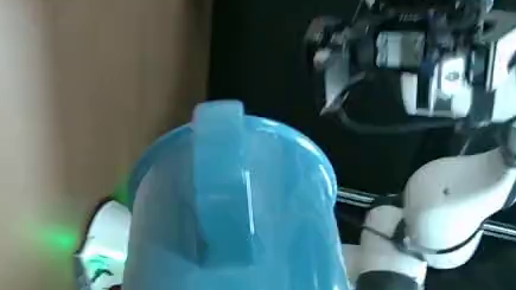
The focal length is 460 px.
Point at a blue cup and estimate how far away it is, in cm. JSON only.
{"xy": [230, 265], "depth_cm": 11.3}
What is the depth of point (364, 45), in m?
0.342
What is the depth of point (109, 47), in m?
0.902
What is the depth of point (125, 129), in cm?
104.0
